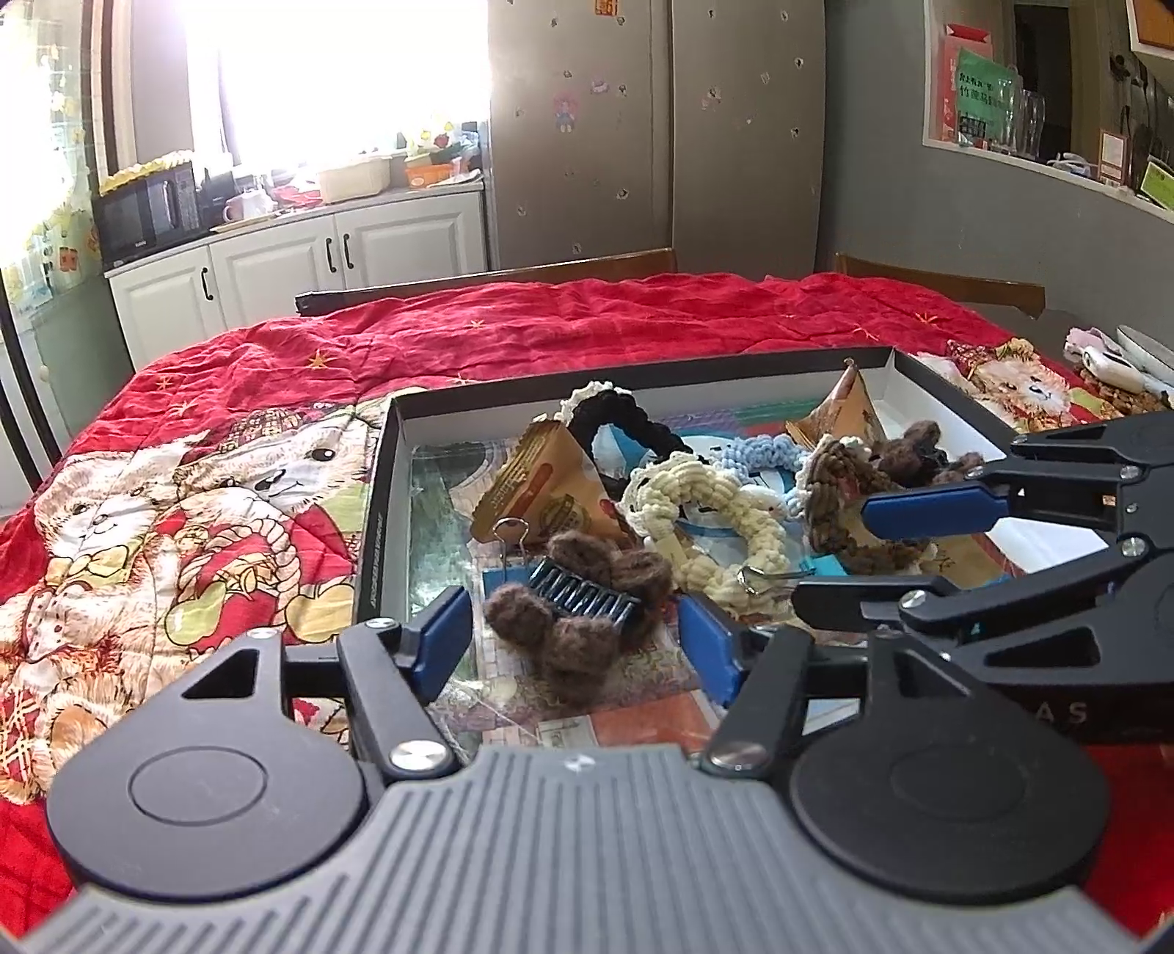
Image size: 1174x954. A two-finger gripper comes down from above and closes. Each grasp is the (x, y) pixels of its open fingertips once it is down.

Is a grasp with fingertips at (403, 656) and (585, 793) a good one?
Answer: No

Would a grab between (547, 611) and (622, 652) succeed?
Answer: No

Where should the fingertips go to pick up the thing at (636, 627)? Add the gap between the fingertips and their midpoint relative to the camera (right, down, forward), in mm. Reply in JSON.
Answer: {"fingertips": [[505, 578], [677, 690]], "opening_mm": 75, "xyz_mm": [1, 55, 177]}

